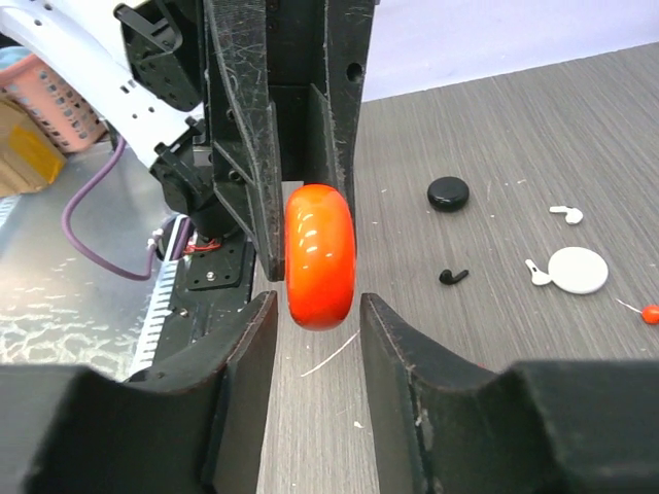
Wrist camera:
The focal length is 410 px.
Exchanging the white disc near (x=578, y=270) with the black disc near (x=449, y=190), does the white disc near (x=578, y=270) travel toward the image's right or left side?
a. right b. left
b
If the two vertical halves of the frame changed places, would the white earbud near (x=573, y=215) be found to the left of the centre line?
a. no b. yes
b
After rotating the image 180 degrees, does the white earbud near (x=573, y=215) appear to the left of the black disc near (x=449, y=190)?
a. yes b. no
a
